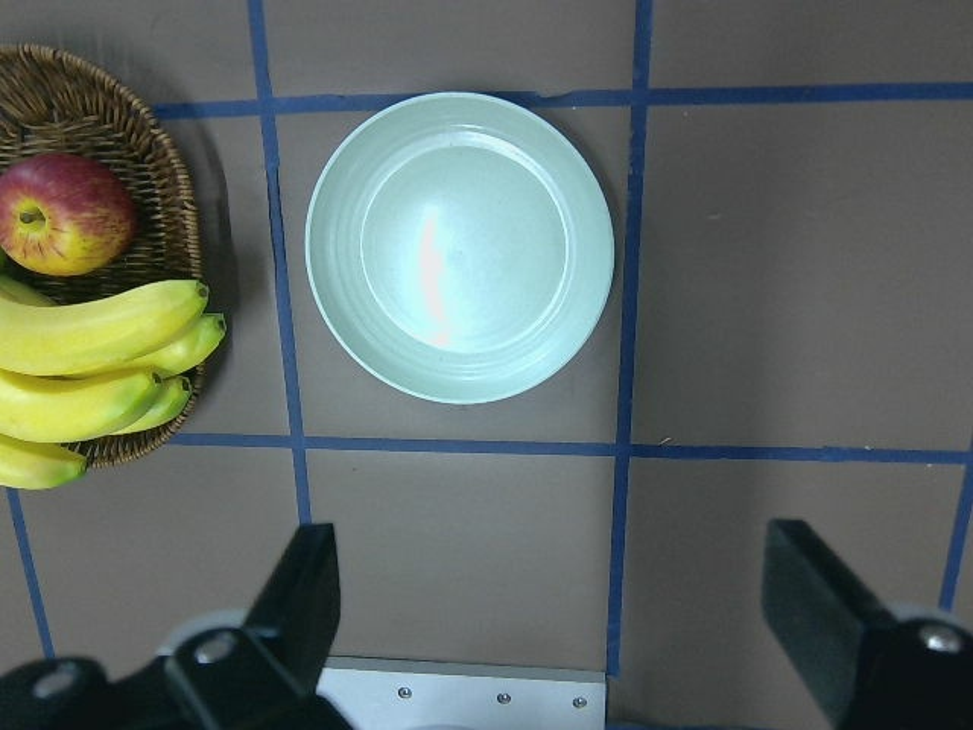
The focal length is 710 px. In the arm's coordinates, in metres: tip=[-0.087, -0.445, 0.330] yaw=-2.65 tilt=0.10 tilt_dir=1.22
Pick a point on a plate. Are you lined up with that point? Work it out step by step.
Plate: pixel (461, 242)
Spot straight below the gripper: (563, 289)
Gap right in the image ~ -0.068 m
Gap up in the image ~ 0.031 m
Image right, in the arm's axes = (cos(yaw), sin(yaw)) = (cos(-2.65), sin(-2.65)) = (-0.882, -0.472)
Image up, in the arm's axes = (-sin(yaw), cos(yaw)) = (0.472, -0.882)
Move = gap right * image right + gap up * image up = -0.068 * (-0.882, -0.472) + 0.031 * (0.472, -0.882) = (0.075, 0.005) m
Goal = tip + move = (-0.087, -0.445) + (0.075, 0.005) = (-0.012, -0.440) m
Length of the move = sqrt(0.075**2 + 0.005**2) = 0.075 m
Lined up (within 0.02 m)? 0.075 >= 0.02, so no
